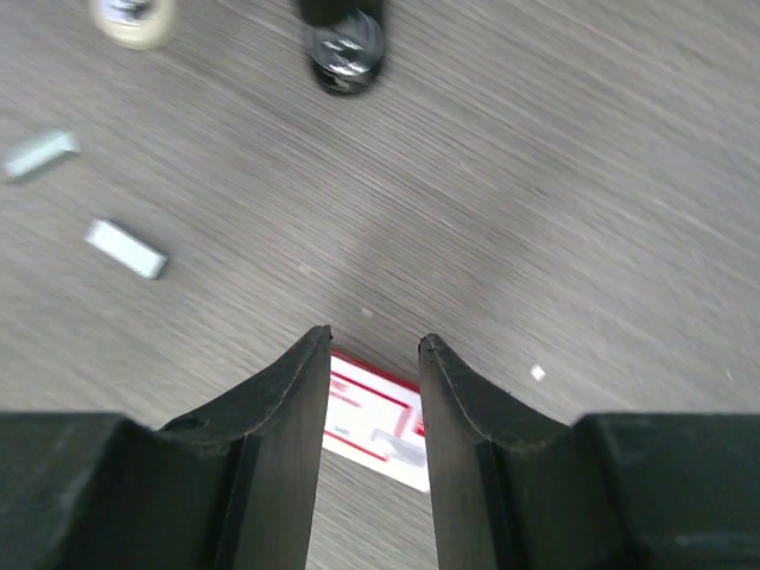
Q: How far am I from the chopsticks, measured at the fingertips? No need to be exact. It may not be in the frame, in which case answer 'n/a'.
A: n/a
Q: Where in the image do you see a red-and-white box, and how far from the camera (in centimeters)? It may not be in the frame, in which case answer 'n/a'.
A: (378,424), 20 cm
